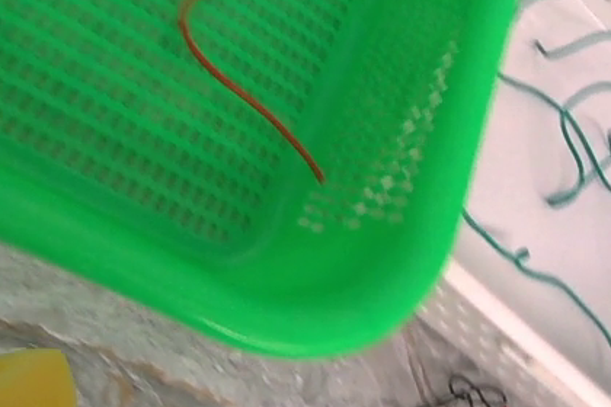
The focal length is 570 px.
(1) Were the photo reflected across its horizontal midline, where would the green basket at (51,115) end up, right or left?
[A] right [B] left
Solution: [B] left
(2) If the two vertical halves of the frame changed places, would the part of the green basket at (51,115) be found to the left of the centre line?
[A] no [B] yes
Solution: [A] no
